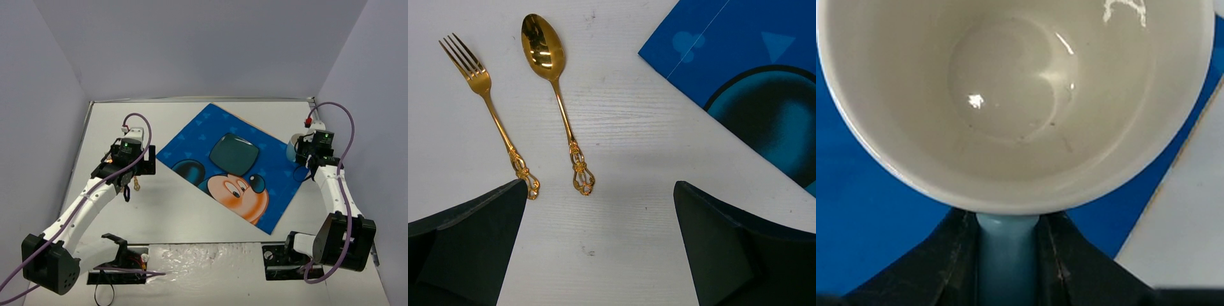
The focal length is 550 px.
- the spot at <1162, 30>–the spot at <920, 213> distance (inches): 7
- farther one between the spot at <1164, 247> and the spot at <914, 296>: spot at <1164, 247>
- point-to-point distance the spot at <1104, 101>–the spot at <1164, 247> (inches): 6
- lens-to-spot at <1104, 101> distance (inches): 6
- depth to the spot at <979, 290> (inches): 5
